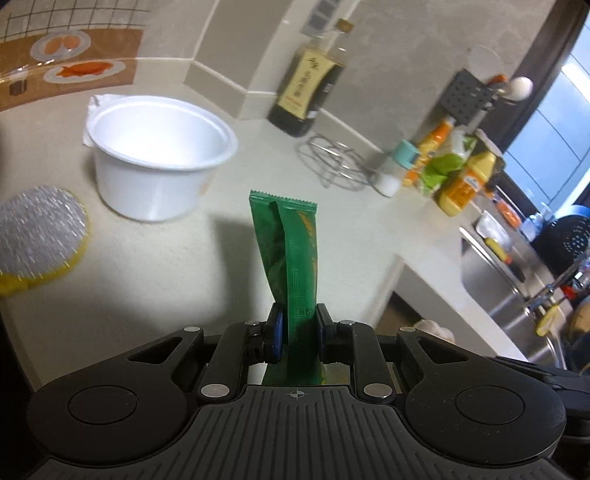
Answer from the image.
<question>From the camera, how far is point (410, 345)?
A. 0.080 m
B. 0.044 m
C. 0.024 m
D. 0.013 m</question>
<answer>A.</answer>
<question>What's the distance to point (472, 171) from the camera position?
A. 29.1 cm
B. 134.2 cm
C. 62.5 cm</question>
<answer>C.</answer>
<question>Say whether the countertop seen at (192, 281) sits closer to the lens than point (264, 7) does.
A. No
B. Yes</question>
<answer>B.</answer>
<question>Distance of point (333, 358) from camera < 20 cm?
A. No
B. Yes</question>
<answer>B.</answer>
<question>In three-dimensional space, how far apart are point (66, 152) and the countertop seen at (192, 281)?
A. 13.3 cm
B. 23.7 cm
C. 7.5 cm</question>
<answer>B.</answer>
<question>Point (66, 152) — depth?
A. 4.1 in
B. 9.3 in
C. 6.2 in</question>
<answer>B.</answer>
